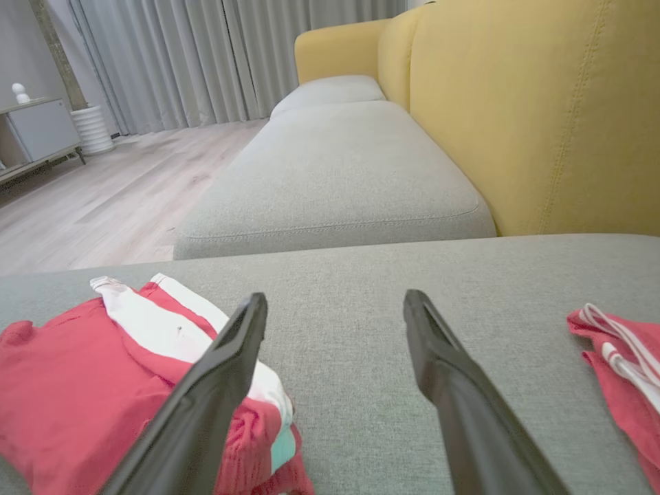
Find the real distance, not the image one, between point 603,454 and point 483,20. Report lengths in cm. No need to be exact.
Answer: about 71 cm
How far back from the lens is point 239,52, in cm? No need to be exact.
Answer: about 326 cm
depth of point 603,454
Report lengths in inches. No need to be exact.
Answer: about 7 in
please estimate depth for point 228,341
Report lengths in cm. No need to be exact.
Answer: about 8 cm
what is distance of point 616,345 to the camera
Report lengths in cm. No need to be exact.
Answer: about 20 cm
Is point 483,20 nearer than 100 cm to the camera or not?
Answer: yes
